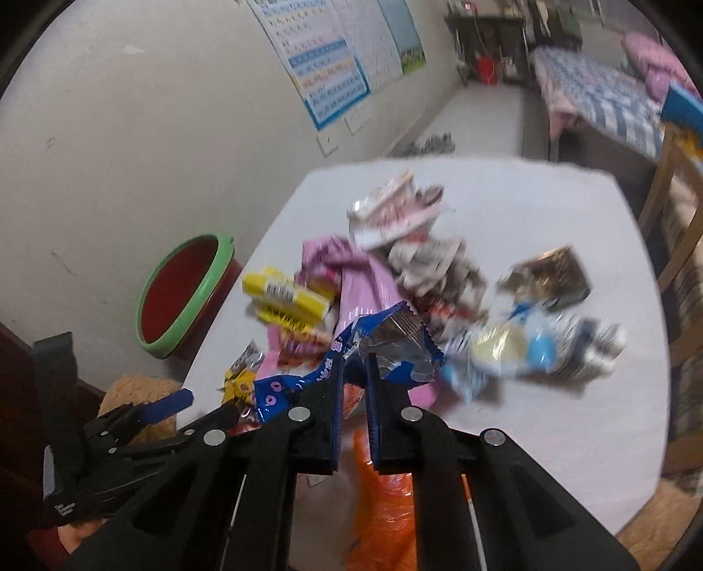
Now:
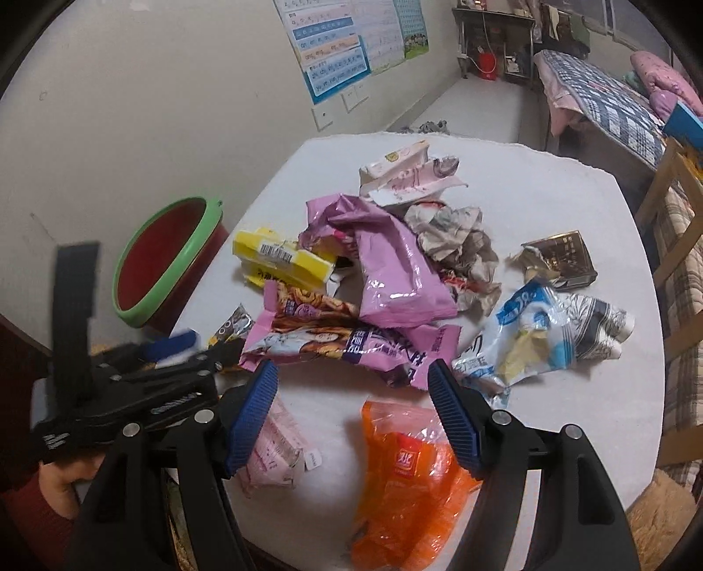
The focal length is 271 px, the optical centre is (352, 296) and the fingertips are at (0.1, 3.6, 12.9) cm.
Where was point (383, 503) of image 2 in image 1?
[374, 522]
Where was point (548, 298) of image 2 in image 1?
[535, 321]
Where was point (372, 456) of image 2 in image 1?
[364, 479]
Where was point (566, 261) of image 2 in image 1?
[556, 280]
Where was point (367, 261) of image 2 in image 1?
[347, 304]
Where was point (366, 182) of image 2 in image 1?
[353, 222]
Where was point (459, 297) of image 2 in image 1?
[447, 326]
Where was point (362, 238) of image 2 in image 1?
[346, 280]
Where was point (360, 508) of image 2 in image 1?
[354, 525]
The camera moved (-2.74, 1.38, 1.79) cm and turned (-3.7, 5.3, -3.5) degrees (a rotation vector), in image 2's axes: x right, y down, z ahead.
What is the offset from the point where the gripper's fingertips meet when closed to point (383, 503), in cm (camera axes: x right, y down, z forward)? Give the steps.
Same point in image 1: (374, 522)
Lens distortion: too large to triangulate
Estimated depth ≈ 11.4 cm
Right of the camera ≈ 1.7 cm
Down from the camera ≈ 11.3 cm
From the fingertips = (right, down, depth) - fingertips = (1.7, 11.3, 11.4) - (0.1, 3.6, 12.9) = (1.6, 7.7, -1.5) cm
Would the fingertips close on that exact spot? no
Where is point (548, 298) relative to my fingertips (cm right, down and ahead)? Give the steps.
Same point in image 1: (535, 321)
Lens distortion: too large to triangulate
Estimated depth ≈ 14.7 cm
Right of the camera ≈ 13.3 cm
Down from the camera ≈ 0.1 cm
From the fingertips = (right, down, depth) - fingertips = (13.3, 0.1, 14.7) - (0.1, 3.6, 12.9) = (13.2, -3.5, 1.8) cm
Would the fingertips close on that exact spot? no
